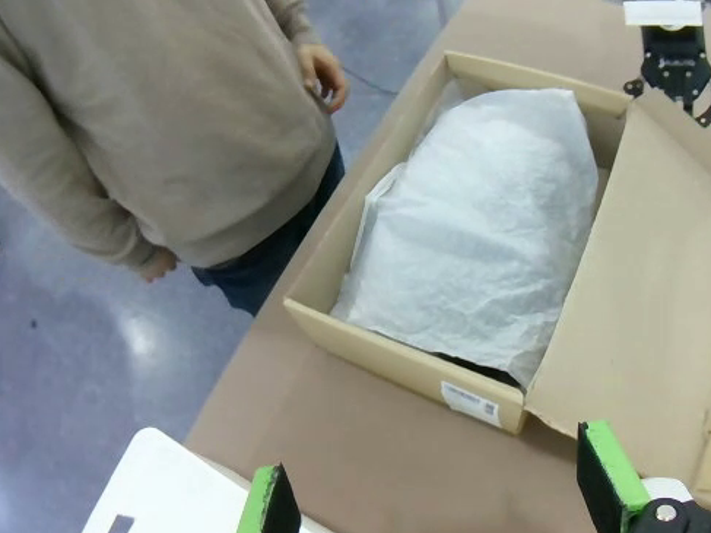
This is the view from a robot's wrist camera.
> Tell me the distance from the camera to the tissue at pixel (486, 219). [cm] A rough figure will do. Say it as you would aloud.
forty-five centimetres
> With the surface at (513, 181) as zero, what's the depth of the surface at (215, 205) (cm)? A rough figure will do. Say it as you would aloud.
twenty centimetres
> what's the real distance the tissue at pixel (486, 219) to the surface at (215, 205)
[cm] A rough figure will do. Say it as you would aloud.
thirty-six centimetres
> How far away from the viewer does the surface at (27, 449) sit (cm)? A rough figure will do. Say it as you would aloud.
one hundred seventy-three centimetres
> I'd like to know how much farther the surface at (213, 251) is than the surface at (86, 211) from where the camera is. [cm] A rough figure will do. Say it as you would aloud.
sixteen centimetres
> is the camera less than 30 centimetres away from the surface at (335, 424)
no
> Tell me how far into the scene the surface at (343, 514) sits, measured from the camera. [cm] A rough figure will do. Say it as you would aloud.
forty-six centimetres
